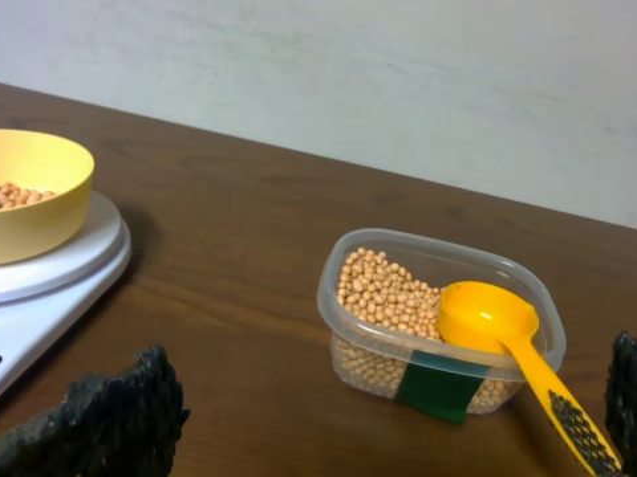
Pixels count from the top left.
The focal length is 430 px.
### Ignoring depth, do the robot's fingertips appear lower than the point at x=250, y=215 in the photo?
yes

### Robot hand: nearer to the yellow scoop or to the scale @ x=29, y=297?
yellow scoop

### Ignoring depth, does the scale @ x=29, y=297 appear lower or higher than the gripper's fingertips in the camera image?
higher

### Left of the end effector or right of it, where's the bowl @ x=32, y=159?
left

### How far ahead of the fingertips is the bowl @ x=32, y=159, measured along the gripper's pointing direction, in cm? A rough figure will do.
24

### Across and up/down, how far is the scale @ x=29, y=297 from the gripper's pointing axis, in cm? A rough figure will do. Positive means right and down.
(-22, 7)

